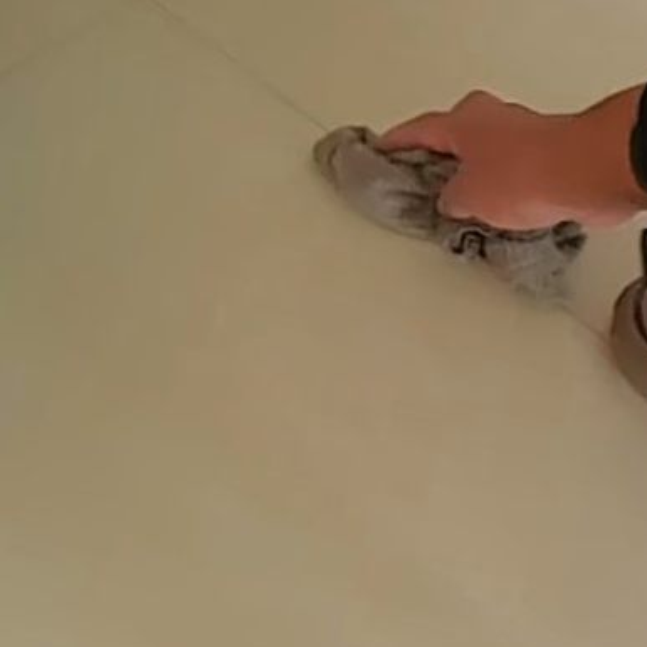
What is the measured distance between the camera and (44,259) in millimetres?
670

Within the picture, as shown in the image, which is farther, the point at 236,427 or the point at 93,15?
the point at 93,15

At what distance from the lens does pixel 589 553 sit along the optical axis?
1.988 ft

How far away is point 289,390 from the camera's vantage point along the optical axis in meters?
0.661

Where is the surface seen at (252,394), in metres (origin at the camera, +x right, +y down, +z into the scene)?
(-0.044, 0.046, 0.659)

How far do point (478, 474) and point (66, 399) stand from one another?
263mm

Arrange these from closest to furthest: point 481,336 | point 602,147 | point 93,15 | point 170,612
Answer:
point 602,147 → point 170,612 → point 481,336 → point 93,15

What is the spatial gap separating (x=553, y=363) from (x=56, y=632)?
343mm

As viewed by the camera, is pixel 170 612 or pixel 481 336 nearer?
pixel 170 612

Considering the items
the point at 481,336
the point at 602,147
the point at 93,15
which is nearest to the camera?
the point at 602,147

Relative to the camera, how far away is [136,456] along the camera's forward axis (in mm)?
645

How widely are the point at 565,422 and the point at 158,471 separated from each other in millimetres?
257

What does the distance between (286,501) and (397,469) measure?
0.072 m

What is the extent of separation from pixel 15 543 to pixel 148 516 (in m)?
0.079

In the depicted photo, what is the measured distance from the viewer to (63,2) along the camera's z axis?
2.441 feet

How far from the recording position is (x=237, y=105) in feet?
2.406

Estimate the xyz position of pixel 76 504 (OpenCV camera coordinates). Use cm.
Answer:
(-15.0, 11.1, 63.3)

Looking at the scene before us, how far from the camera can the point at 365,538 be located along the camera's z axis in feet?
2.040

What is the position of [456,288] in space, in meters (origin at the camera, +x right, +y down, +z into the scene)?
(0.088, -0.023, 0.671)

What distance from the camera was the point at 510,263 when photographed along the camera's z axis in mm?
649

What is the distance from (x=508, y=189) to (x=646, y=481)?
203mm

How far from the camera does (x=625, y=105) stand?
1.697 feet
